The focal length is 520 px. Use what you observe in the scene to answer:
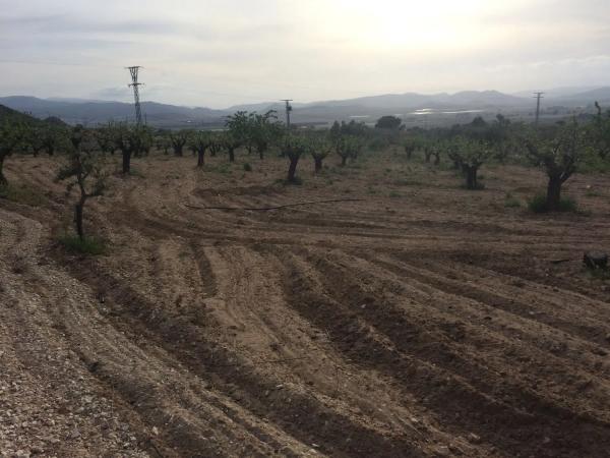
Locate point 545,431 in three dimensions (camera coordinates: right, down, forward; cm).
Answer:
(283, 238, 609)

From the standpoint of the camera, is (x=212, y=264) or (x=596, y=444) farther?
(x=212, y=264)

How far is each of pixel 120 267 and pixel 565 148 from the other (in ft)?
46.8

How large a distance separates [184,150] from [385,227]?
4270 centimetres

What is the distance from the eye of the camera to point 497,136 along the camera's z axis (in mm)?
63312

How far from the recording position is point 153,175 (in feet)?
99.4

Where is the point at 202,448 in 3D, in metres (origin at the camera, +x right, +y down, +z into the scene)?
(-1.15, 2.47, 5.83)

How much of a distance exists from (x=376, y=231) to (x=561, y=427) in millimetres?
9651

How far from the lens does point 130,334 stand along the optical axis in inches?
351

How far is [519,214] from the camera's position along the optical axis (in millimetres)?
17719

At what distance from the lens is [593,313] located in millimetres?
8727

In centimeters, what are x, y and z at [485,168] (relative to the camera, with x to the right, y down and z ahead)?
(1344, -451, 3853)

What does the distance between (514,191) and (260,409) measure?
21079 mm

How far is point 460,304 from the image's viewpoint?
30.6ft

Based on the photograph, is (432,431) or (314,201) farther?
(314,201)

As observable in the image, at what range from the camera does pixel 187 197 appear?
22.2 m

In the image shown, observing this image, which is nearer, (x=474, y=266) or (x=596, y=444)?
(x=596, y=444)

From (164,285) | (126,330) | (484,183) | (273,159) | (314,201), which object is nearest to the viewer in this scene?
(126,330)

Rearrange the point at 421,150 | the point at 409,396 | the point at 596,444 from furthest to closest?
1. the point at 421,150
2. the point at 409,396
3. the point at 596,444

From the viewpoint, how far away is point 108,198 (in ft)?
70.8

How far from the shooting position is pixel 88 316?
959 cm

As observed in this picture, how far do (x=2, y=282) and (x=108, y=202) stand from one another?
1031 cm

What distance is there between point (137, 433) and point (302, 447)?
1.96 metres
